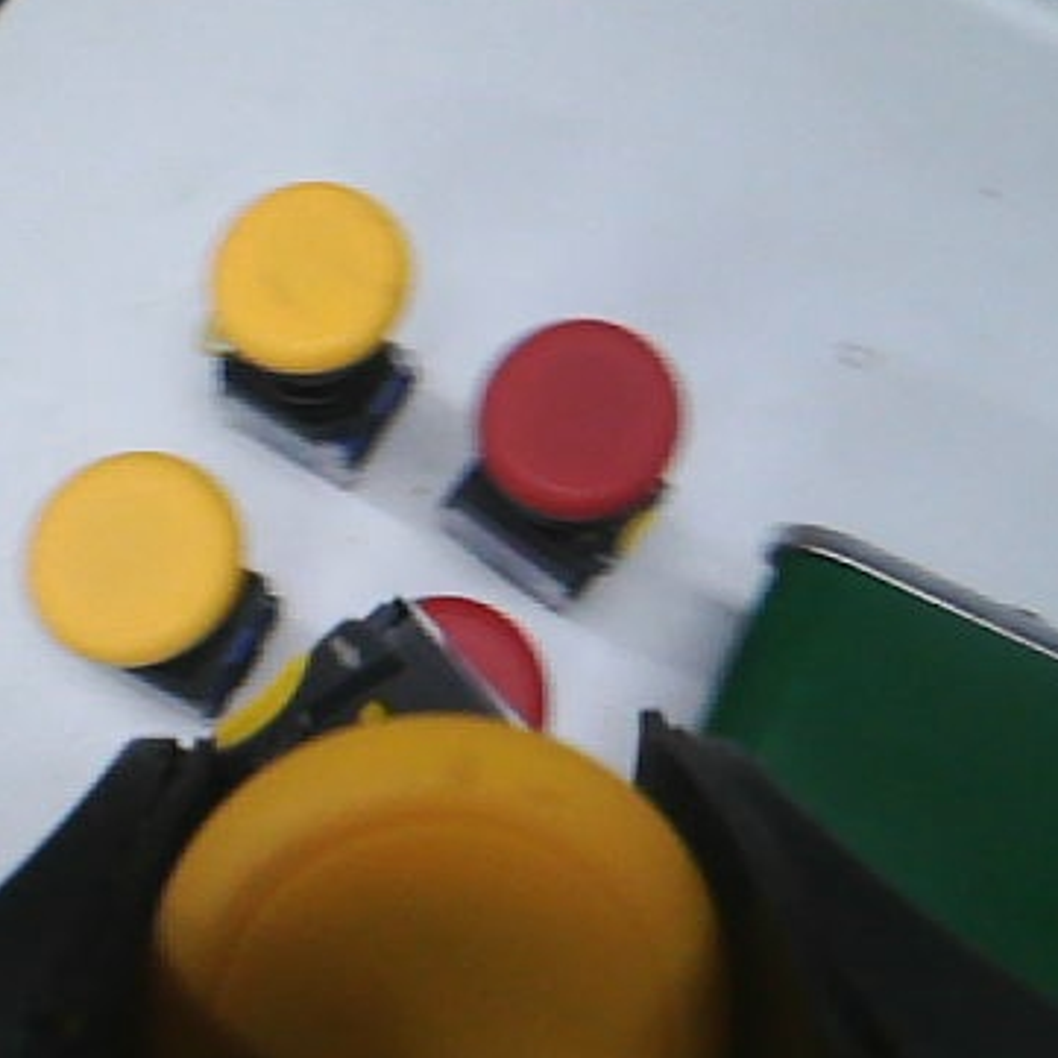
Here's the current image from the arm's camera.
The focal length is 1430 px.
<question>What 3D move in camera directions (left/right, up/down, forward/back) takes the yellow cap near (315, 259) to the position of the yellow button near (133, 570)? (Unit: m) Count left and up and forward as positive.</question>
<answer>(+0.030, -0.057, -0.018)</answer>
<question>Does the yellow button come in narrower than 0.07 meters?</question>
<answer>yes</answer>
<question>If the gripper fingers can only open to 0.02 meters, is the yellow cap near (315, 259) too wide to fit between them?</question>
<answer>yes</answer>
